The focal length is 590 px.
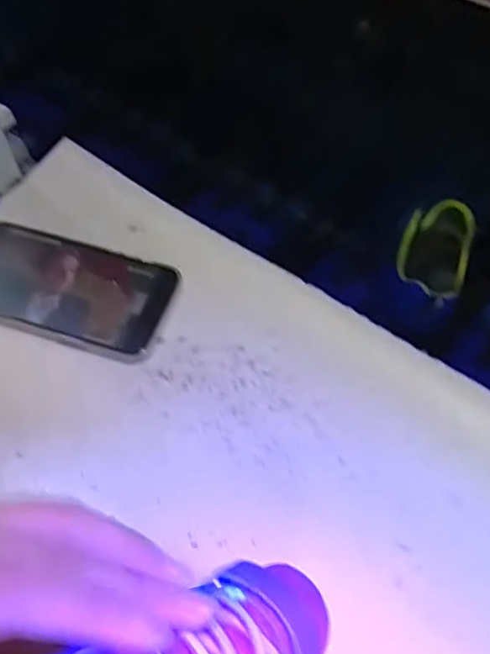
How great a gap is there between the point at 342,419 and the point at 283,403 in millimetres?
40

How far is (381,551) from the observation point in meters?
0.343

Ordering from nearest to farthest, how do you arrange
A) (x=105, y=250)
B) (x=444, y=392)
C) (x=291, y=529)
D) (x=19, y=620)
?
(x=19, y=620)
(x=291, y=529)
(x=444, y=392)
(x=105, y=250)

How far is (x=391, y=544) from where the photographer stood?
345mm

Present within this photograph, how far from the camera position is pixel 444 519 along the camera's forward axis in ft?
1.150

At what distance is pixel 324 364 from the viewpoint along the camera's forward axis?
1.341 ft

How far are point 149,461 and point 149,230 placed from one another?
194 millimetres

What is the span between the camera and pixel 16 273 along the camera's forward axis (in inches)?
17.15

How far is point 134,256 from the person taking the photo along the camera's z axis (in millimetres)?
453

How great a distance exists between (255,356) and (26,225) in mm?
213

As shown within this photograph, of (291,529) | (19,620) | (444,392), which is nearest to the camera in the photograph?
(19,620)

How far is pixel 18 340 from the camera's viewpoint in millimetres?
418

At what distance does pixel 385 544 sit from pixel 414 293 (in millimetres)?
200

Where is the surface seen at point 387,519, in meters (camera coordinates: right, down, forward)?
(0.085, 0.115, 0.352)

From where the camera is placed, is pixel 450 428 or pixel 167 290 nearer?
pixel 450 428

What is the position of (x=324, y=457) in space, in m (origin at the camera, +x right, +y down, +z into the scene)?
(0.050, 0.083, 0.374)

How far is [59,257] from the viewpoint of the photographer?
0.446 meters

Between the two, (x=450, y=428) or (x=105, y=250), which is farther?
(x=105, y=250)

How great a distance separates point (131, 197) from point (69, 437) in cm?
21.0

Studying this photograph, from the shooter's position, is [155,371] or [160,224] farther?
[160,224]

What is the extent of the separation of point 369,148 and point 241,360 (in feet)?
2.094

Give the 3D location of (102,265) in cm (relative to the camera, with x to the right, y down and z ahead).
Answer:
(-10.7, -4.7, 44.3)

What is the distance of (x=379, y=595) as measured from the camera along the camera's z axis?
331 mm
